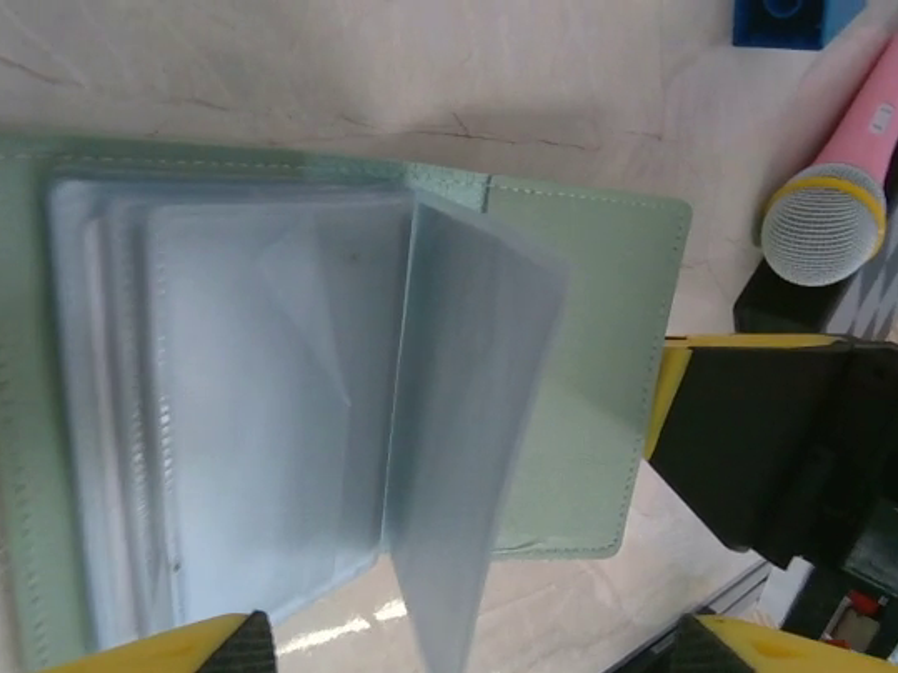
Going by the picture, should the pink microphone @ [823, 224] be shifted right or left to make it less off-centre?
A: right
B: left
=> B
In pixel coordinates where y counts downward from the top row, which of the pink microphone or the blue block @ [772, 25] has the smaller y value?
A: the pink microphone
B: the blue block
=> B
Which way does the pink microphone travel if it's shoved inward, toward the photo's middle, left or right?
A: right
B: left
=> B
If detections are sorted by top-left-origin y in ascending order, which comes first, the blue block @ [772, 25] or the pink microphone?
A: the pink microphone
B: the blue block
=> B
Were the blue block @ [772, 25] moved across to the gripper's other side, would it appear right of the gripper in the image?
A: no
B: yes
=> A
